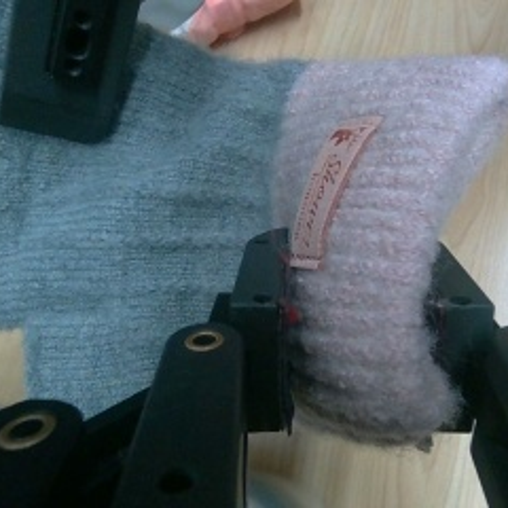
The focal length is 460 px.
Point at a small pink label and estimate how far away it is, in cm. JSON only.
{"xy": [333, 164], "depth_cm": 9.3}
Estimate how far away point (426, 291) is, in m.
0.08
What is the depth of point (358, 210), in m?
0.09
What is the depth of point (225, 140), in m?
0.14
